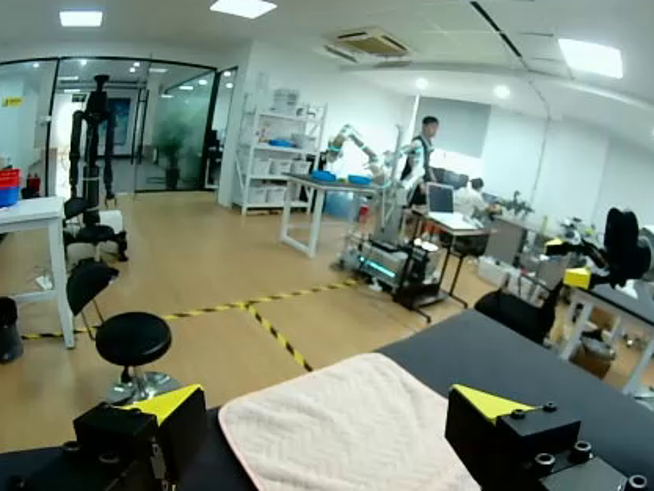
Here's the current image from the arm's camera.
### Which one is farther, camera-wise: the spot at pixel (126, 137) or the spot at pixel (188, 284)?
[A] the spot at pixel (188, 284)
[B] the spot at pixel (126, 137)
B

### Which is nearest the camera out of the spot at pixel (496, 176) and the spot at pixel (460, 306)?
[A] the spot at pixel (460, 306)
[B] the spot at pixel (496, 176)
A

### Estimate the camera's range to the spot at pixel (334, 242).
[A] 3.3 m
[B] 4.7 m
A

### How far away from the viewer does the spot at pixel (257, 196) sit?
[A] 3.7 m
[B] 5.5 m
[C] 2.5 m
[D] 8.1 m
A

